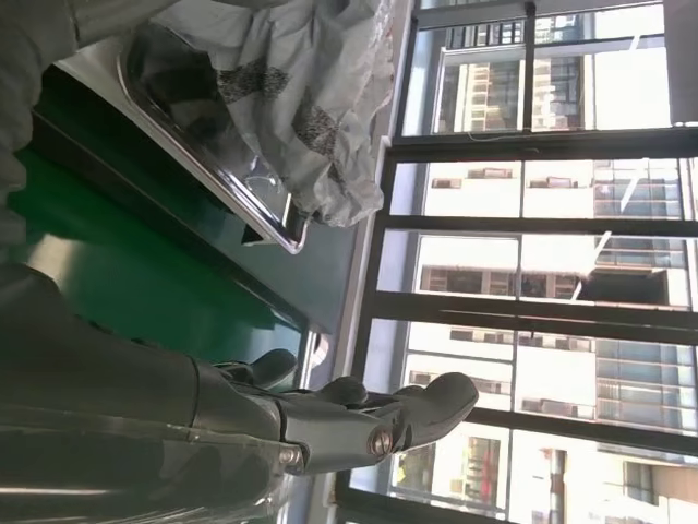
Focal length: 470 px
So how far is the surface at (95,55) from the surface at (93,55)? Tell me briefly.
Straight-line distance, the surface at (95,55) to the surface at (93,55): 0.1 centimeters.
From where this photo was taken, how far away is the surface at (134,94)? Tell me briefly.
From where the picture was taken, the surface at (134,94) is about 23.9 centimeters away.
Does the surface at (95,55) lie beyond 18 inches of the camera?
No.
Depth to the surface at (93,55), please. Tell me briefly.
The distance from the camera to the surface at (93,55) is 21.9 centimeters.
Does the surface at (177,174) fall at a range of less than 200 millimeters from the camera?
No.
